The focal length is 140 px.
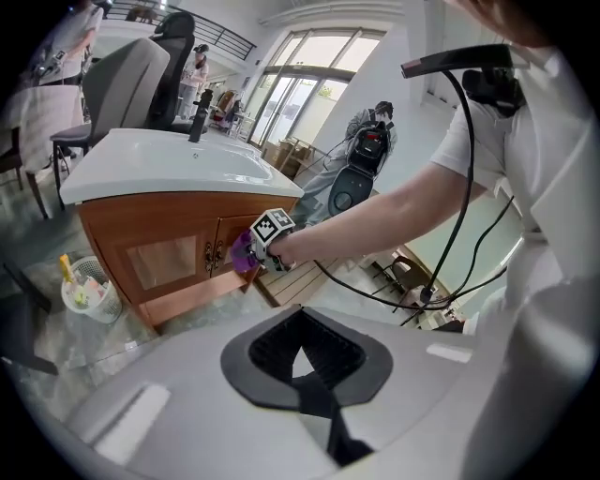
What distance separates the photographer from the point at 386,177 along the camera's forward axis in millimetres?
2535

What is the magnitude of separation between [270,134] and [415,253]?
17.623 ft

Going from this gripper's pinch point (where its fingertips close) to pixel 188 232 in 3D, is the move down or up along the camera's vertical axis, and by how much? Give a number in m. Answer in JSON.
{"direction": "up", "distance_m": 0.073}

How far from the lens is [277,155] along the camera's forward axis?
2.690 meters

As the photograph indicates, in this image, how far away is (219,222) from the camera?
417 millimetres

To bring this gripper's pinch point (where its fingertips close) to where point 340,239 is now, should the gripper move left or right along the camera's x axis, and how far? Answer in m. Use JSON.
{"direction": "right", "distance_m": 0.075}

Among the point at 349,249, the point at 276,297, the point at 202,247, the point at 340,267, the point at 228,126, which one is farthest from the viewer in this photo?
the point at 228,126

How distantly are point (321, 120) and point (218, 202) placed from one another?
441.2cm

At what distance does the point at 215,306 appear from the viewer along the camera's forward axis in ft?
2.922

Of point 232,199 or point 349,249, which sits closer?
point 349,249

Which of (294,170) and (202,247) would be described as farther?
(294,170)

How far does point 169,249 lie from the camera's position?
1.075 ft

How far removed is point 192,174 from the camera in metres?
0.281

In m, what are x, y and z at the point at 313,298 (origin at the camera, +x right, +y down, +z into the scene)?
(0.152, 0.656, 1.463)

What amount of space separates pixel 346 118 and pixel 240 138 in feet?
13.644

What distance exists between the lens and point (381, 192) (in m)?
2.657

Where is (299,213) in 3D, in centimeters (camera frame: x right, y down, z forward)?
(-0.2, -37.1, 202.6)

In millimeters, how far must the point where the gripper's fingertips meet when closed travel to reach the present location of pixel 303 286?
1364

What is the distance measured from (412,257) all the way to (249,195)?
2.258 metres

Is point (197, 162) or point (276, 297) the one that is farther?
point (276, 297)

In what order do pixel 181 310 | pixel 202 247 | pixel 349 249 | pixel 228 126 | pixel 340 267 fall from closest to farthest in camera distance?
pixel 349 249, pixel 202 247, pixel 181 310, pixel 340 267, pixel 228 126

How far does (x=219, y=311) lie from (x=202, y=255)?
68.8cm

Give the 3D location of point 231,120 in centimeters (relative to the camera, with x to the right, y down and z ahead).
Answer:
(-276.9, -479.1, 436.8)

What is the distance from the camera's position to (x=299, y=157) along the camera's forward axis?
2.939 metres

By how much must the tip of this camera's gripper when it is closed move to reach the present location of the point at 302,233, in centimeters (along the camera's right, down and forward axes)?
(-0.2, -6.4, 20.1)

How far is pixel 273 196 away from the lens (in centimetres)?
52.8

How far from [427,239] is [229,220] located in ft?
11.409
